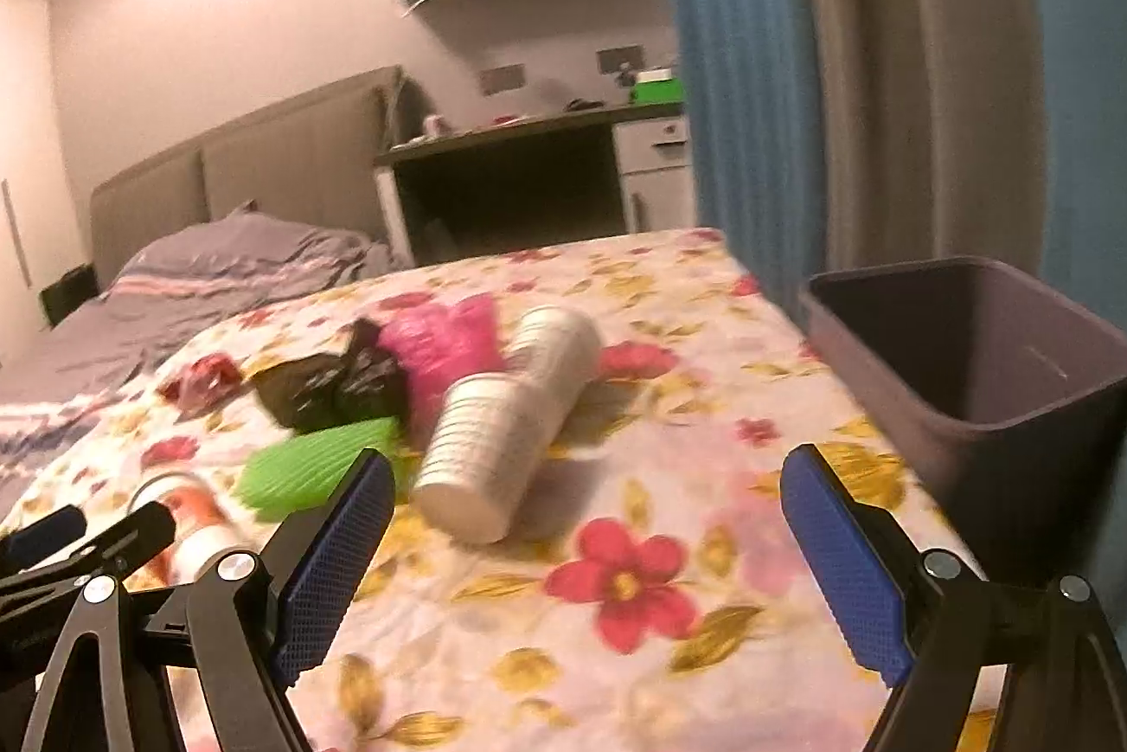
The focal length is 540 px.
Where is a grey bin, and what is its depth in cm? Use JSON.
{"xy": [978, 375], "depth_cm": 43.0}
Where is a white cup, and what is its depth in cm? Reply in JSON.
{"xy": [494, 444], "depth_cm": 26.6}
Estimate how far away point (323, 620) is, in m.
0.072
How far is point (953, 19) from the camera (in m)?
0.336
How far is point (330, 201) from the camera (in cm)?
172.3
